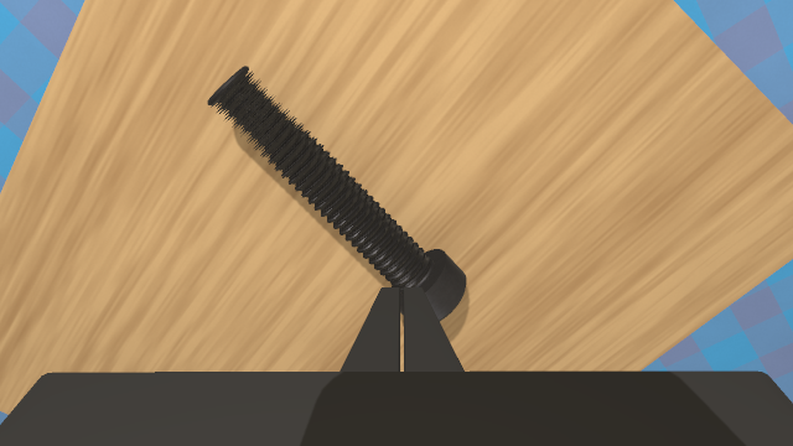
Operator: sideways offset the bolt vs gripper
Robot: It's 0.023 m to the left.
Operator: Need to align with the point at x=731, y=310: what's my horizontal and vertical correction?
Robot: Shift 0.154 m to the right and 0.062 m down.
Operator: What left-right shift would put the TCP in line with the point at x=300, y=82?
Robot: Close to 0.038 m to the left.
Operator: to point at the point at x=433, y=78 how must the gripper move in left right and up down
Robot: About 0.012 m to the right and 0.044 m up.
